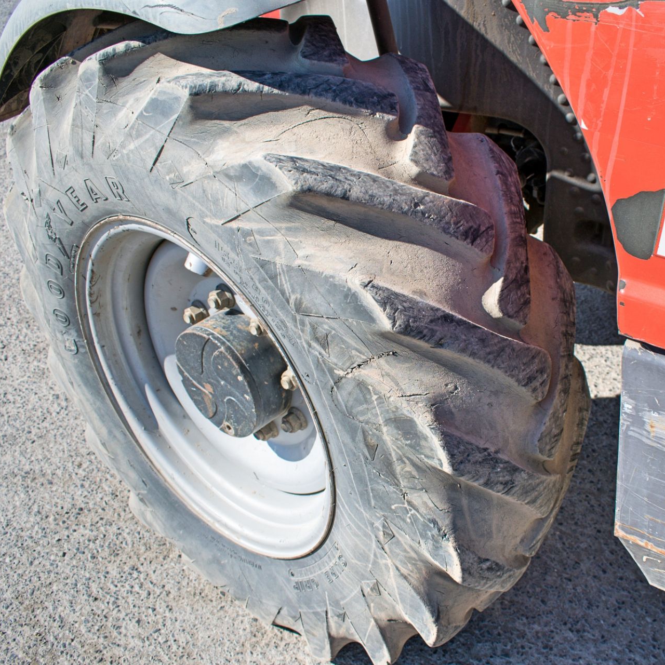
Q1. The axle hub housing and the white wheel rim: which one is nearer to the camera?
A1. the axle hub housing

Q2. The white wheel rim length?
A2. 0.75 m

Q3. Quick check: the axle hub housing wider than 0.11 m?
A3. yes

